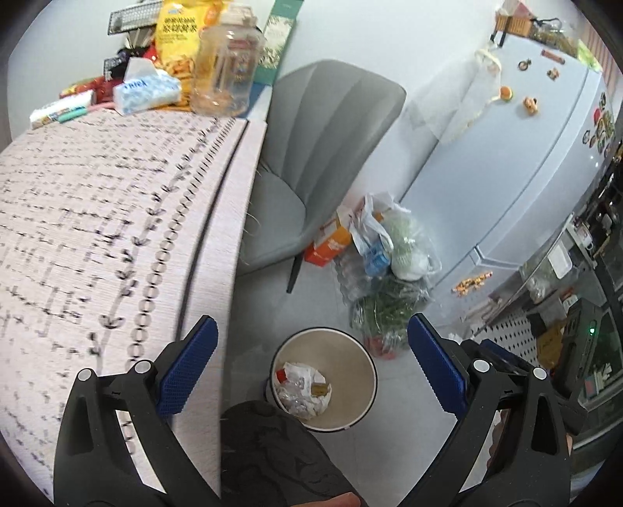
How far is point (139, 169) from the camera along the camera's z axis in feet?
0.73

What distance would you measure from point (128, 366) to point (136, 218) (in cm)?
13.8

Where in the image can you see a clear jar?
[226, 66]

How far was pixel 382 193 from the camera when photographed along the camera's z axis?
1017 millimetres

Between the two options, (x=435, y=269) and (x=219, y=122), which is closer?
(x=219, y=122)

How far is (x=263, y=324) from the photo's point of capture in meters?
0.91

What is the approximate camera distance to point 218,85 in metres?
0.33

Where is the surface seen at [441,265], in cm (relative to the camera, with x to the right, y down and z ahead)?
(51.5, 5.9, 84.4)

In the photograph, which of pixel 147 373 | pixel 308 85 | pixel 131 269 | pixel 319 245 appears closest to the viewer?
pixel 147 373

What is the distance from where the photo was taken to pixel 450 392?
0.06m

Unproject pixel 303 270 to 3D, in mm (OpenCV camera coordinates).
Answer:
(-38, 96, 1145)

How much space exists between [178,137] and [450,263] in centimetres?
91.9

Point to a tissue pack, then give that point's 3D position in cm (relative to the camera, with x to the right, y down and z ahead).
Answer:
(148, 90), at (-31.1, -30.4, 29.9)

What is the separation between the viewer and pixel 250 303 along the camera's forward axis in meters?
0.95

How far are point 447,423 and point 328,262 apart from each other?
3.513 ft

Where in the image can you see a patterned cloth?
(97, 215)

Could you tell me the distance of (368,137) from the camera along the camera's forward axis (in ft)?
1.57

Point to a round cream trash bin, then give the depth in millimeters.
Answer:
[362,374], 514 millimeters

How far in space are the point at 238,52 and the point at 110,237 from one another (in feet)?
1.15

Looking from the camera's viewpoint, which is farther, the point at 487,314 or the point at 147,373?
the point at 487,314

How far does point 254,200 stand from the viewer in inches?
27.48
